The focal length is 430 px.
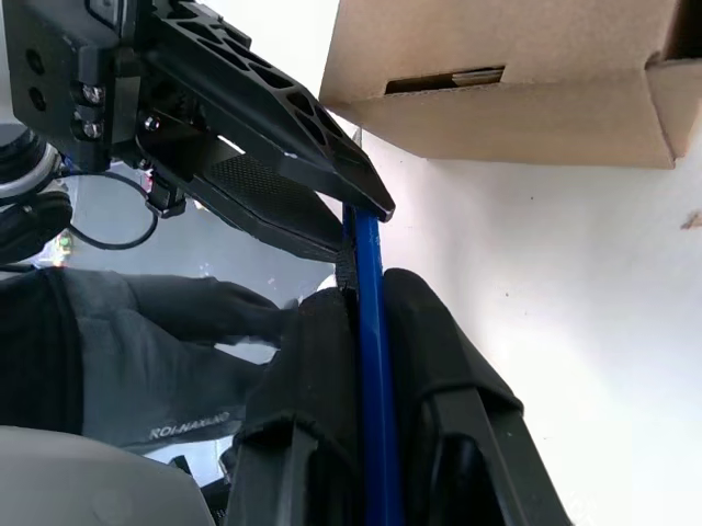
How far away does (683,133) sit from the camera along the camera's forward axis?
0.371ft

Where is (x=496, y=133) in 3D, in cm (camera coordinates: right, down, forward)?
(4.9, -3.9, 14.0)

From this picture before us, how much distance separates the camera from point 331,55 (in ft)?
0.47

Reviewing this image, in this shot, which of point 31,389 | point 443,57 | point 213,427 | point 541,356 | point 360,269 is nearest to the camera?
point 360,269

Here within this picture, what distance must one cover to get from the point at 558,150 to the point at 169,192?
136 millimetres

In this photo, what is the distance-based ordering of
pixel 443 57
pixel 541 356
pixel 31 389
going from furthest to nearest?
pixel 31 389 → pixel 541 356 → pixel 443 57

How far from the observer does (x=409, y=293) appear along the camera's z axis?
79 mm

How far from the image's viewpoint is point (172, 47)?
4.29 inches

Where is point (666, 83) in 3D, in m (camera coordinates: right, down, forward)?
(0.066, -0.034, 0.088)

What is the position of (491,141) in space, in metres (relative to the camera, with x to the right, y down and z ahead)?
(0.052, -0.039, 0.153)

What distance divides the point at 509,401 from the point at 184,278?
0.87 metres

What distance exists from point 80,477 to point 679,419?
0.708ft

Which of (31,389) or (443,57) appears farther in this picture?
(31,389)

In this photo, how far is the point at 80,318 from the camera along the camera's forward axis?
0.66 m

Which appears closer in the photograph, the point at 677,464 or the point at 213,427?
the point at 677,464

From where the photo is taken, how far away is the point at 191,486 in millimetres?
205

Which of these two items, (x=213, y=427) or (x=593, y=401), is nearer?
(x=593, y=401)

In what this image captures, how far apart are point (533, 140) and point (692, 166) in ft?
0.16

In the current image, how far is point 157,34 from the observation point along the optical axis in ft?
0.36

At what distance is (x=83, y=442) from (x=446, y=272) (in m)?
0.18

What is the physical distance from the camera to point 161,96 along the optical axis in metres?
0.13

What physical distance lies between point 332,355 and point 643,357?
124 millimetres

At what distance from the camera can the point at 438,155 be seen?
7.61 inches
